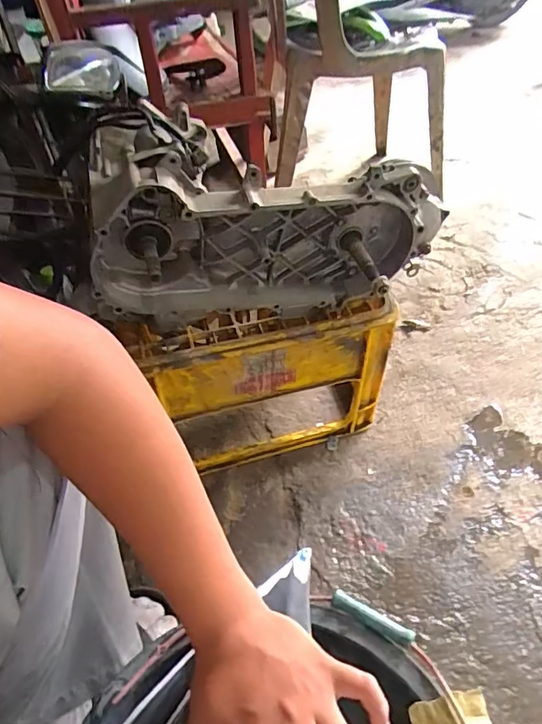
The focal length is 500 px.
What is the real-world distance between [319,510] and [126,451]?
0.526 metres

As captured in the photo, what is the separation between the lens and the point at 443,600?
2.264 feet

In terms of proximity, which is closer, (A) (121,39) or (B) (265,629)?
(B) (265,629)

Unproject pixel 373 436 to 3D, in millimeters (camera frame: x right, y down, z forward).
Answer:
(185, 134, 893)

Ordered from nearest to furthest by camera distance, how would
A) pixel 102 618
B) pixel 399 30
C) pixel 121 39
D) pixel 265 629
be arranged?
pixel 265 629 < pixel 102 618 < pixel 121 39 < pixel 399 30

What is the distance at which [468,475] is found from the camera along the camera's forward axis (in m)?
0.835

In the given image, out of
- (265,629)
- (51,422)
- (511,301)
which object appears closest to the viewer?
(51,422)

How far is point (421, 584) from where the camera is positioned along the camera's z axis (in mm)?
707

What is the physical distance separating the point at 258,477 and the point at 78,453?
538 millimetres

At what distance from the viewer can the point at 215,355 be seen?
0.667 m

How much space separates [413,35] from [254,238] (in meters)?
0.994

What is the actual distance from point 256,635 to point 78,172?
1.784ft

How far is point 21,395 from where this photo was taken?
0.304 m

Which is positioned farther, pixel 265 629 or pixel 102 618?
pixel 102 618

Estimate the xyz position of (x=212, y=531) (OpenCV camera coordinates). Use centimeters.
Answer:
(-4.3, 12.5, 36.6)

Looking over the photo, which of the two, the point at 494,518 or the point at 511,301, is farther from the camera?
the point at 511,301

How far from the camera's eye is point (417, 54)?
1.171 metres

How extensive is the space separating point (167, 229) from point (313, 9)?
35.56 inches

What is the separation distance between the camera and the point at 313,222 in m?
0.636

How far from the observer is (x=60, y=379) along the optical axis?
0.304 m

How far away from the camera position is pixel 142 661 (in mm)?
423

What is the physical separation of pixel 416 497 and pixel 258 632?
0.504 meters

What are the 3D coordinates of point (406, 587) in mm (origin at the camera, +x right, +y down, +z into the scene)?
(193, 320, 705)
